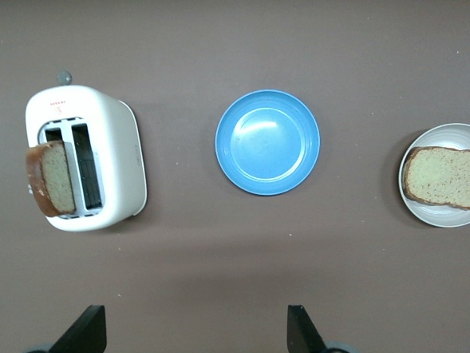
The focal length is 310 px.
Robot, how far forward along the gripper's pointing direction is the slice @ (x=47, y=160) from your fingertips? Measure in meters. Digits only.
Answer:
0.258
Robot, how far forward along the gripper's pointing direction is the toaster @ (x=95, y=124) from your fingertips? Measure in meters. Digits only.
Answer:
0.307
how to center the jaws on the slice @ (x=47, y=160)? left or right, up or down, how much
Measure in meters. Digits only. Count right and down as positive.
Answer:
[-0.219, -0.087]
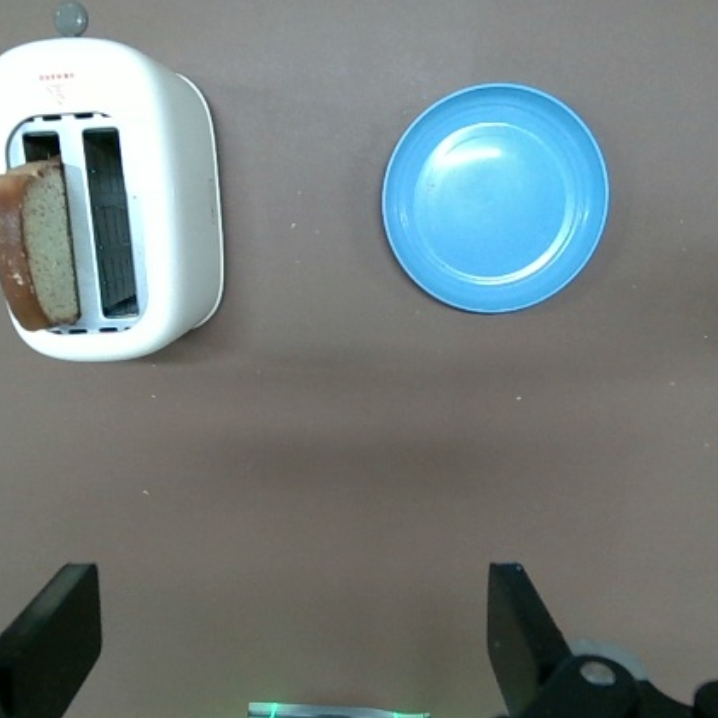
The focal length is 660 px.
Robot, how far forward along the gripper's pointing direction is the bread slice @ (x=28, y=196) from your fingertips? Measure in meters. Digits only.
Answer:
0.242
Robot, how far forward along the gripper's pointing direction is the white toaster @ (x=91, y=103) from your fingertips? Measure in meters. Digits only.
Answer:
0.289
how to center the jaws on the white toaster? left or right, up or down, how much
Measure in meters. Digits only. Positive means right and down.
Answer:
[-0.154, -0.187]
